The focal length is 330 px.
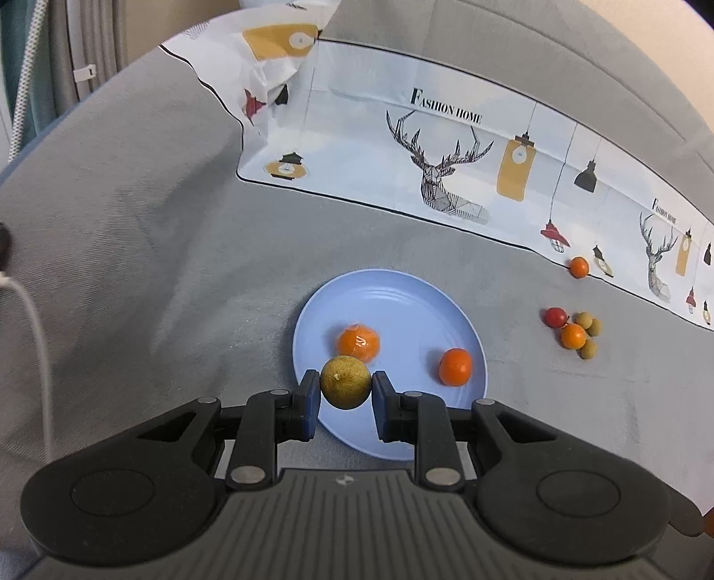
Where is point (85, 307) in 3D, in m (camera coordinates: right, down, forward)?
(-0.170, 0.006, 0.165)

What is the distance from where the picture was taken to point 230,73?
32.7 cm

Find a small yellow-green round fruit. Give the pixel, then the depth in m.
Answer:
[345, 382], 0.130 m

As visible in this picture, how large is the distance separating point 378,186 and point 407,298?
20.5 centimetres

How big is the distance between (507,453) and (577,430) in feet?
1.238

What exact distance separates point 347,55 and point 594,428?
2.123 feet

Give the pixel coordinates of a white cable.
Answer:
(38,339)

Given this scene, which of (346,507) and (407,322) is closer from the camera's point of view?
(346,507)

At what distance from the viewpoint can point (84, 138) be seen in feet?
0.594

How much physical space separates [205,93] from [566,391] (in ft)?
1.852

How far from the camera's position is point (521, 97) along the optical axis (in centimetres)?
43.3

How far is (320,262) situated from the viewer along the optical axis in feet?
1.212

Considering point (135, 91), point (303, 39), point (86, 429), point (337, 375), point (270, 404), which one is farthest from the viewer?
point (303, 39)

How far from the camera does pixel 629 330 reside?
440mm

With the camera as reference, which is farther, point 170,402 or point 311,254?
point 311,254

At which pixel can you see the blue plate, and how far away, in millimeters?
[393,295], 357 millimeters

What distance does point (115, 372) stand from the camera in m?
0.205

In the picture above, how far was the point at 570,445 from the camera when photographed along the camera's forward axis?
2.43 inches

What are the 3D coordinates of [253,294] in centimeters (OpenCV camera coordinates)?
(-9.5, -0.4, 32.4)

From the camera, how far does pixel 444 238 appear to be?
1.460 ft
